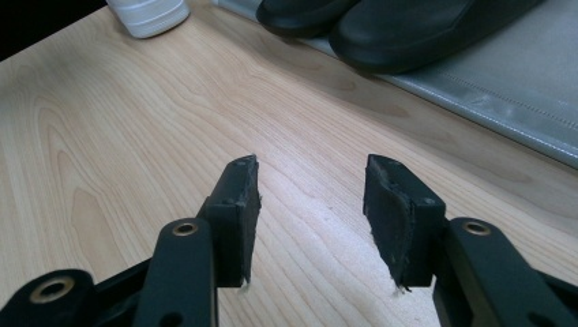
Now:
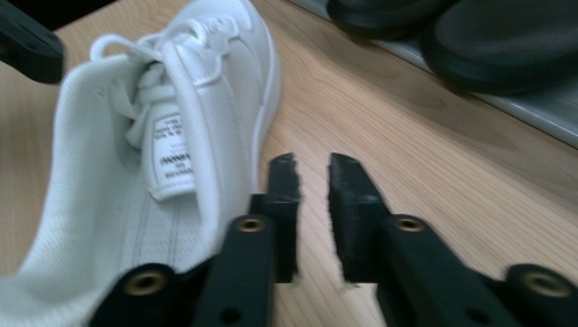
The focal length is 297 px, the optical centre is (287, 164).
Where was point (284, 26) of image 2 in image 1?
[226, 33]
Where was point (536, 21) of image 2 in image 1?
[414, 13]
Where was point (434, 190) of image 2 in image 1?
[343, 154]
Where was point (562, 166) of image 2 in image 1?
[440, 126]
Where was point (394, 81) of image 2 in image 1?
[316, 71]
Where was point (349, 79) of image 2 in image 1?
[279, 73]
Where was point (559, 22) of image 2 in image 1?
[430, 14]
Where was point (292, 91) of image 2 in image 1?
[231, 88]
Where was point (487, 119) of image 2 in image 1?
[387, 95]
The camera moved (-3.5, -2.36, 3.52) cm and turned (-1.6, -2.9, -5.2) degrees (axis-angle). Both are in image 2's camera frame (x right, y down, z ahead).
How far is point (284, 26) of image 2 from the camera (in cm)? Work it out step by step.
In image 1: (226, 33)
Lens distortion: small
With the camera's turn undone = (226, 33) rotated by (1.6, 2.9, 5.2) degrees = (253, 20)
Shift in x = 253 - 284 = -31 px
Pixels from centre = 253 - 287 = -34 px
Depth = (focal length * move right - pixels from centre * move ahead) / shift = (297 * (-3.5) - (-34) * 3.52) / (-31) = (-1039.5 - (-119.68)) / (-31) = -919.82 / (-31) = 29.7 cm
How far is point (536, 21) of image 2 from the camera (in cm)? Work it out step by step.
In image 1: (414, 13)
Lens distortion: small
With the camera's turn undone = (414, 13) rotated by (1.6, 2.9, 5.2) degrees = (448, 12)
Shift in x = 448 - 536 = -88 px
Pixels from centre = 448 - 287 = 161 px
Depth = (focal length * move right - pixels from centre * move ahead) / shift = (297 * (-3.5) - 161 * 3.52) / (-88) = (-1039.5 - 566.72) / (-88) = -1606.22 / (-88) = 18.3 cm
